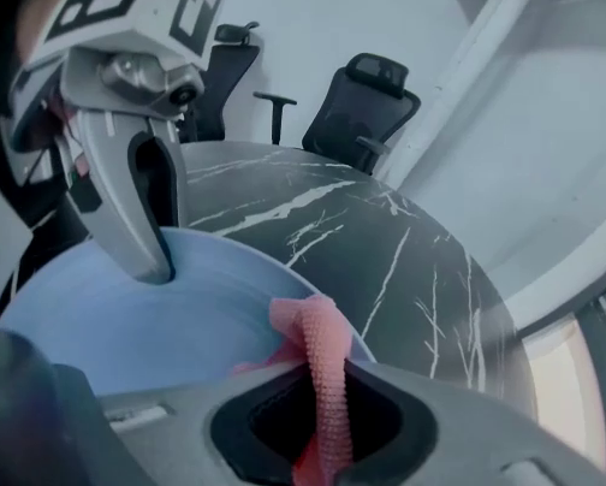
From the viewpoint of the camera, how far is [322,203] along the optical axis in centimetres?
24.8

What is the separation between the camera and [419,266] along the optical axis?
220 mm

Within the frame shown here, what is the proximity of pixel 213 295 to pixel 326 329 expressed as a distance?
0.08 metres

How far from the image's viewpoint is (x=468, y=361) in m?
0.13

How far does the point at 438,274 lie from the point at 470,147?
0.85m

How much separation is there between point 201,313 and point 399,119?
1082 millimetres

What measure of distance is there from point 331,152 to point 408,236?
2.939 feet

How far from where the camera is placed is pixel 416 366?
119mm

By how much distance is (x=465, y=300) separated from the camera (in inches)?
8.01

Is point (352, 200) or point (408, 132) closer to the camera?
point (352, 200)

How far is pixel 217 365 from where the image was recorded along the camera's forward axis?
10.0 centimetres

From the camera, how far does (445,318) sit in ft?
0.55

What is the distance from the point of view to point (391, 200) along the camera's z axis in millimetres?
346

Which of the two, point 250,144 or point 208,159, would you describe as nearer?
point 208,159

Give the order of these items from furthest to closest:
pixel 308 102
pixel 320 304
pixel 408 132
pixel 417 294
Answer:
pixel 308 102, pixel 408 132, pixel 417 294, pixel 320 304

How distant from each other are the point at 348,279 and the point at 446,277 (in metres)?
0.19

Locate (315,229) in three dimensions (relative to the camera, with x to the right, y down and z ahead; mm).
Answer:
(14, -16, 206)

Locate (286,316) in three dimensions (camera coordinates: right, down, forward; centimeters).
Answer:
(-1.1, 4.8, 11.2)

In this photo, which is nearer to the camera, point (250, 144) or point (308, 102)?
point (250, 144)

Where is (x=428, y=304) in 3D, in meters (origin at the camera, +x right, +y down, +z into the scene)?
(0.148, 0.072, 0.175)

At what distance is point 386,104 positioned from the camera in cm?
75.1

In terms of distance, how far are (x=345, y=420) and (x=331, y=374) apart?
0.02 m

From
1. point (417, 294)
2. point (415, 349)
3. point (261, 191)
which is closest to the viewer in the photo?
point (415, 349)
